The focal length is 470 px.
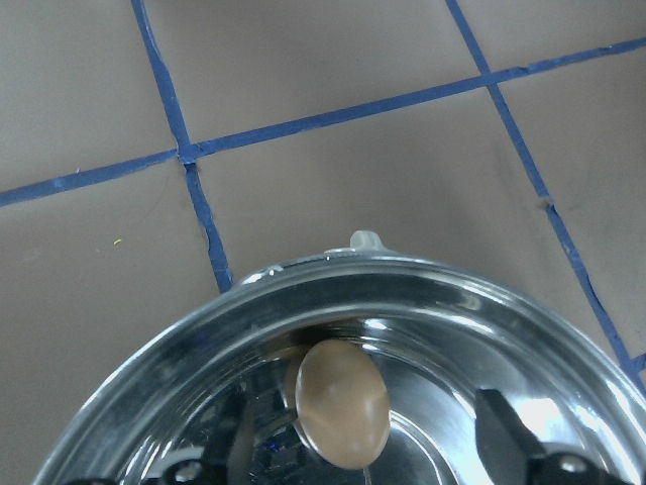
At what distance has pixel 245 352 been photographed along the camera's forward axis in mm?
183

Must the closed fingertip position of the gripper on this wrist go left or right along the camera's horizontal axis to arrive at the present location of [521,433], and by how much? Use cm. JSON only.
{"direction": "right", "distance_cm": 4.2}

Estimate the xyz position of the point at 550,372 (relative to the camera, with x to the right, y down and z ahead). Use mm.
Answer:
(89, 52, 186)

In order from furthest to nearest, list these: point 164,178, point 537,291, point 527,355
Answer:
point 537,291 > point 164,178 > point 527,355

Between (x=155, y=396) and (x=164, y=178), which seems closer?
(x=155, y=396)

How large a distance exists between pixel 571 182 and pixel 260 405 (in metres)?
0.285

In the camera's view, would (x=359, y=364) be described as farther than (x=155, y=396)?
Yes

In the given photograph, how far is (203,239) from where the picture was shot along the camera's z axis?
0.964ft

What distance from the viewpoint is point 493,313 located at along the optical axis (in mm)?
186

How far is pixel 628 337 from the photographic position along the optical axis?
33.2 centimetres

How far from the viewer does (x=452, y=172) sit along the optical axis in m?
0.341

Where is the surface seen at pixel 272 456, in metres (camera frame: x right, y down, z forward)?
(-0.029, 0.111, 0.242)

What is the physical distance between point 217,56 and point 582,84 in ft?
0.974

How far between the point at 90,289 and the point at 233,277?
83mm

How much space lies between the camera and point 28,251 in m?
0.273

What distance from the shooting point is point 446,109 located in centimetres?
35.6

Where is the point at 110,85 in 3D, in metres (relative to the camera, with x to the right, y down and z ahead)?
(-0.145, -0.104, 0.310)

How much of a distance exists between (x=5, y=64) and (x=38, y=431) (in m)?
0.230

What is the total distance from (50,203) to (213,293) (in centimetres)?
11.2

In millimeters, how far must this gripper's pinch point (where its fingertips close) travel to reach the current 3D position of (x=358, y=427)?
61

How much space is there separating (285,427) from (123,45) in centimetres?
27.1

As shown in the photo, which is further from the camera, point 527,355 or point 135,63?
point 135,63

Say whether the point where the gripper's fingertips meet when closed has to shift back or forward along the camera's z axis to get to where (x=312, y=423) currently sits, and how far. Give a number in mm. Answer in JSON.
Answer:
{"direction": "forward", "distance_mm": 57}

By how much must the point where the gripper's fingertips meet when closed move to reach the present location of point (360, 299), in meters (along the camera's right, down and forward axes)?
(0.001, -0.036, 0.022)

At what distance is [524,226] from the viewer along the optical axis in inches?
13.40

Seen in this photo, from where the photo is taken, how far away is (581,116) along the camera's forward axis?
37.9 cm

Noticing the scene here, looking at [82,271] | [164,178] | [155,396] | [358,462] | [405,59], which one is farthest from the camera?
[405,59]
